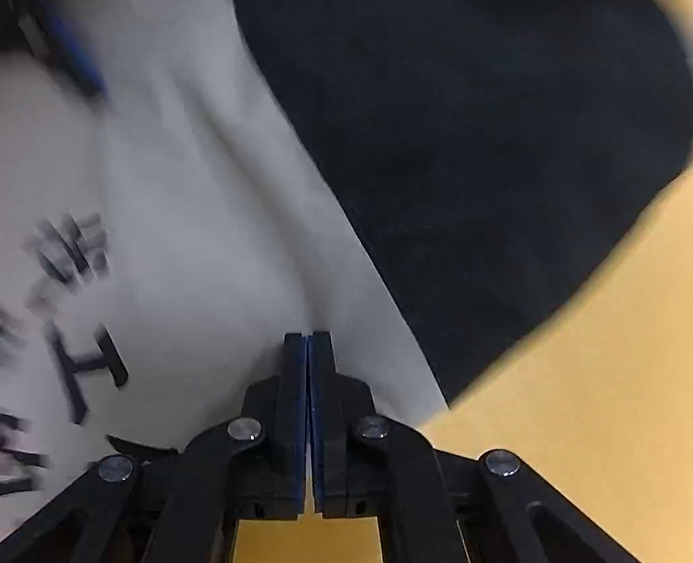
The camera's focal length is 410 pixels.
How far would I have to move to get from the spot at pixel (x=109, y=91) to the spot at pixel (x=192, y=312) in a straight line?
A: 382mm B: 190mm C: 95mm D: 768mm
Answer: C
From the camera, how far is the spot at pixel (x=414, y=177)?
A: 75mm B: 142mm
Answer: B
Compute the depth of the spot at pixel (x=509, y=9) in camera coordinates.
A: 249mm B: 159mm
Answer: B
am i right that the spot at pixel (x=107, y=106) is further from camera than the spot at pixel (x=602, y=293)
A: No B: Yes
Answer: A
what depth is the spot at pixel (x=592, y=201) at
A: 252mm B: 153mm
Answer: B
I'd like the distance from the camera to the spot at pixel (x=192, y=312).
A: 262mm B: 128mm C: 63mm D: 31mm
Answer: B
